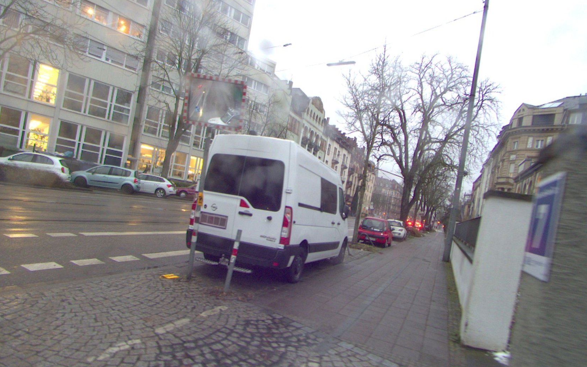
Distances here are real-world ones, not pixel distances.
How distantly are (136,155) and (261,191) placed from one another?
108ft

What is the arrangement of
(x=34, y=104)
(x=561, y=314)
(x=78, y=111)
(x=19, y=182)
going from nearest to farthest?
(x=561, y=314) < (x=19, y=182) < (x=34, y=104) < (x=78, y=111)

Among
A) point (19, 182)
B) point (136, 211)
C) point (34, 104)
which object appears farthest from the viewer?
point (34, 104)

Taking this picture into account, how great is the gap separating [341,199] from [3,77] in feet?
93.5

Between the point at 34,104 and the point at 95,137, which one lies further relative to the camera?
the point at 95,137

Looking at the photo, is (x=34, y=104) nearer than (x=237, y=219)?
No

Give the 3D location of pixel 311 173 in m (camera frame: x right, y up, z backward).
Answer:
(0.34, 0.17, -6.66)

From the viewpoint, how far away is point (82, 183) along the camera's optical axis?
66.8 ft

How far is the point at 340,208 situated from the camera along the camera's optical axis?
8.80 metres

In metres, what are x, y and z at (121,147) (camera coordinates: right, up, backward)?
(-15.66, 3.09, -31.61)

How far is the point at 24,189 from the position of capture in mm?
14033

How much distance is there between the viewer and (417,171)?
31.5 m

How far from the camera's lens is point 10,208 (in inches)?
339

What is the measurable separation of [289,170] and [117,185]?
60.5ft

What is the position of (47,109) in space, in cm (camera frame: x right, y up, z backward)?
(-1904, 553, -2686)

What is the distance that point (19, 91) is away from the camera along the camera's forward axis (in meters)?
26.0

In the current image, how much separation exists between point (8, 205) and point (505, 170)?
5577 cm

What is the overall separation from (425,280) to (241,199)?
229 inches

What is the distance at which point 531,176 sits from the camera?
3337 cm

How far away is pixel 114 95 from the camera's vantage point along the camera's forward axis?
97.9 feet

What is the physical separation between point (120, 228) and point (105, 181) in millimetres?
13719

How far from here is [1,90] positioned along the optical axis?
82.4 ft

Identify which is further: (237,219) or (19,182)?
(19,182)
